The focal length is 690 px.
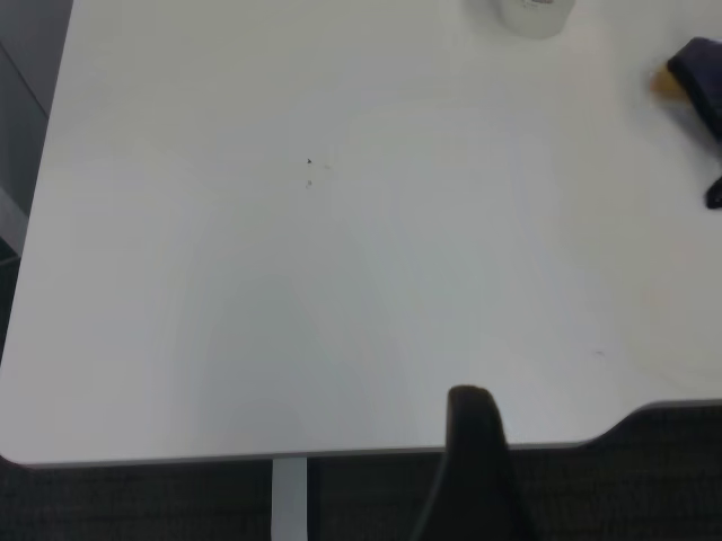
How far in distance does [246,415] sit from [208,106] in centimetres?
26.9

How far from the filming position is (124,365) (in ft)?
1.583

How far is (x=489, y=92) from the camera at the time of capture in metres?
0.583

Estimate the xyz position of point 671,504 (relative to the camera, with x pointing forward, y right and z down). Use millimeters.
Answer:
(1141, 495, 370)

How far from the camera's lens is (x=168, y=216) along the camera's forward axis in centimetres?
53.5

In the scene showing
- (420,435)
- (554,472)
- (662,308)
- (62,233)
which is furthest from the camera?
(554,472)

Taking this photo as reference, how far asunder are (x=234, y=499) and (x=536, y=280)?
83.4 centimetres

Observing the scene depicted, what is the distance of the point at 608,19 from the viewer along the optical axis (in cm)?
61.7

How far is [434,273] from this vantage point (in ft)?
1.672

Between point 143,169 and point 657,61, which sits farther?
point 657,61

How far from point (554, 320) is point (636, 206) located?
0.119m

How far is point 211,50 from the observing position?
60.8 centimetres

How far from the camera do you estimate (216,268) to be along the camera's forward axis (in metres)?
0.514

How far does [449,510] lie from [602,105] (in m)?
0.551

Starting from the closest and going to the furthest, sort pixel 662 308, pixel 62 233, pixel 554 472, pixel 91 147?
pixel 662 308, pixel 62 233, pixel 91 147, pixel 554 472

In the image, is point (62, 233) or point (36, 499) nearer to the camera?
point (62, 233)

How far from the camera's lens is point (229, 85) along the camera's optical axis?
0.591 metres

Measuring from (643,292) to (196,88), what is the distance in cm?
39.4

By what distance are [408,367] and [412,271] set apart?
0.247 ft

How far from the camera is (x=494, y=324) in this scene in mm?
491

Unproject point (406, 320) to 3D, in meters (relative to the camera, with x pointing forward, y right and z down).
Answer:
(0.493, 0.027, 0.030)

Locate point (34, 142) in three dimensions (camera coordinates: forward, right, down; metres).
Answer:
(0.677, -0.324, -0.132)
